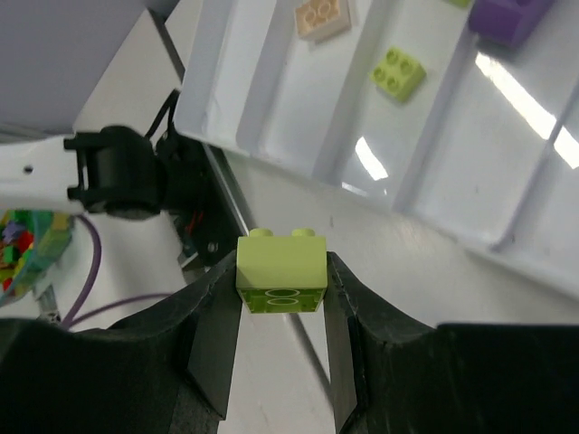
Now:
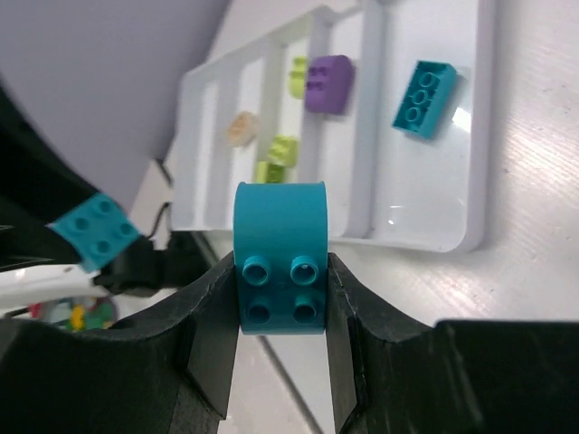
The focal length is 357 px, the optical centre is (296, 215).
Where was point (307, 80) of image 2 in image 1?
out of view
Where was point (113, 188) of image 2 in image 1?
[84, 38]
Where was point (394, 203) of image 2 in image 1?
[566, 217]
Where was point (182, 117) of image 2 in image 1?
out of view
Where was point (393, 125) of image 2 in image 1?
out of view
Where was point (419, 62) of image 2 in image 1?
out of view
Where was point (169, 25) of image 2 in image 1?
out of view
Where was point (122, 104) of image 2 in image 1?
out of view
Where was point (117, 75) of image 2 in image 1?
out of view
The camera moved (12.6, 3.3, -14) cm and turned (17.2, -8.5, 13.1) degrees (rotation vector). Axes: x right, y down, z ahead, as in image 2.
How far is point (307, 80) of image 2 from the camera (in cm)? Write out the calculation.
In image 1: out of view, so can't triangulate
Estimated depth ≈ 39.2 cm
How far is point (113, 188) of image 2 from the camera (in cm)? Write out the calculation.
In image 1: (84, 38)
Lens distortion: small
Corrected for the turn = (84, 38) rotated by (-17.2, 8.5, -13.1) degrees = (145, 203)
Parallax in x = 145 − 113 = 32 px
Pixels from centre = 145 − 296 = -151 px
Depth = (focal length × move right − pixels from centre × move ahead) / parallax = (357 × 12.6 − (-151) × (-14)) / 32 = (4498.2 − 2114) / 32 = 2384.2 / 32 = 74.5 cm
